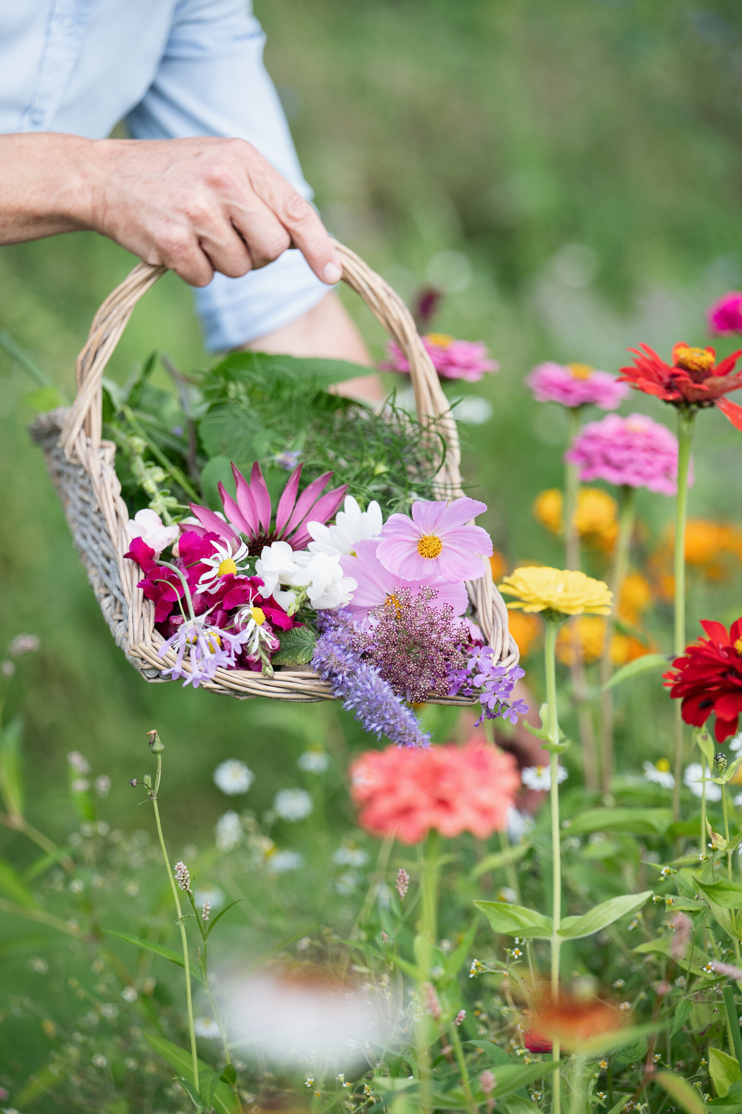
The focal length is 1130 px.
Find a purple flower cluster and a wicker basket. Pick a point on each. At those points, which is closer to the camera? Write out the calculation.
Purple flower cluster: at (362, 683), depth ~ 62.5 cm
Wicker basket: at (111, 515), depth ~ 72.9 cm
Comparison: 62.5 < 72.9
Closer to the camera: purple flower cluster
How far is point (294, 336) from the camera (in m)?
1.075
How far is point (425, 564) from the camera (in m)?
0.683
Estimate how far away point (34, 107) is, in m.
0.900
